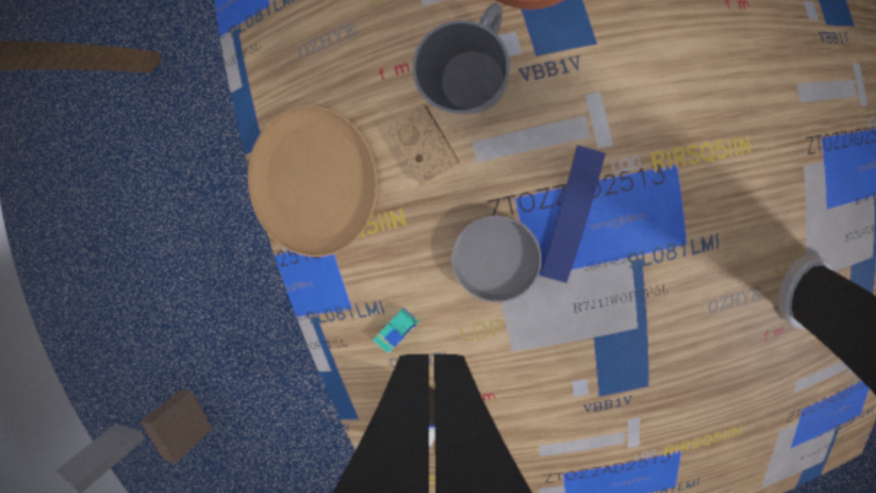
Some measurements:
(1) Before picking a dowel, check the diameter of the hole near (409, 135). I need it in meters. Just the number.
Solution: 0.02
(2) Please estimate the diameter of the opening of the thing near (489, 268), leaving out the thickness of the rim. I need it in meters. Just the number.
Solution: 0.09
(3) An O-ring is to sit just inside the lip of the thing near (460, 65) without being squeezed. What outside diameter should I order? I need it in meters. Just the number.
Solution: 0.07
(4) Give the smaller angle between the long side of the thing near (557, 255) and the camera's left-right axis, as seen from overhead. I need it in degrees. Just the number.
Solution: 78
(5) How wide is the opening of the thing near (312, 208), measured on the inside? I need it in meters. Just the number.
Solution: 0.16
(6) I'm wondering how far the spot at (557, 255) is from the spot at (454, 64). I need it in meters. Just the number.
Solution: 0.21
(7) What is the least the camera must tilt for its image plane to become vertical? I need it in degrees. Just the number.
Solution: 70
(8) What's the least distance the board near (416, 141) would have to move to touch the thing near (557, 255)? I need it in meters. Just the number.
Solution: 0.11
